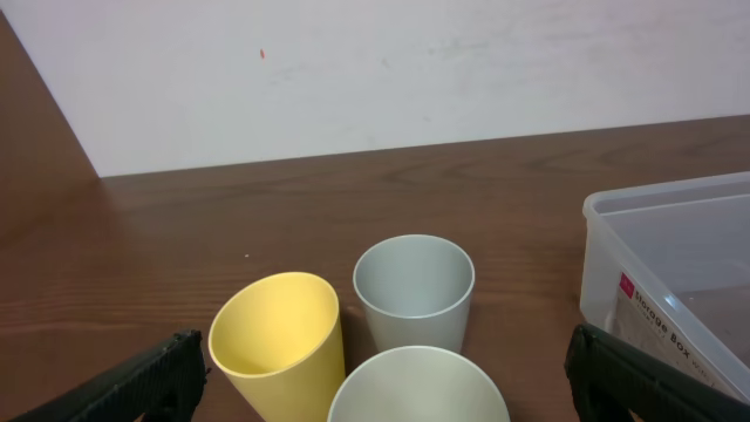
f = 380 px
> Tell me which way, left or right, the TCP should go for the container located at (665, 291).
Right
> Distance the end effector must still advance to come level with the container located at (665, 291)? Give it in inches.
3.3 inches
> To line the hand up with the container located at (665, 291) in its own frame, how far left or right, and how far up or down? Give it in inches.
Right: 5.7 inches, down: 1.8 inches
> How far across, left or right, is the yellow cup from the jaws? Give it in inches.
Left: 3.0 inches
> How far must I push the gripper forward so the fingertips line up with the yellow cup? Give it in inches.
5.2 inches
